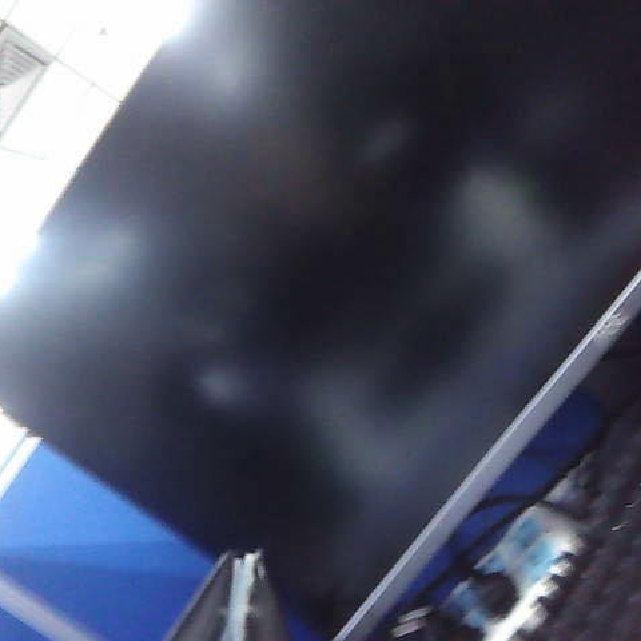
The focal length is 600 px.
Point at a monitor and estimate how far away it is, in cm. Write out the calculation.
Location: (370, 295)
Opposite edges: (151, 60), (564, 355)
Span in the image = sqrt((564 - 151)^2 + (355 - 60)^2) = 508 px
Real span ≈ 34.1 cm
Depth = focal length * real span / span in the image = 600 * 34.1 / 508 = 40.3 cm
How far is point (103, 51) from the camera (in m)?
3.952
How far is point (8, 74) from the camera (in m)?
3.489
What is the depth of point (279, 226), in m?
0.411
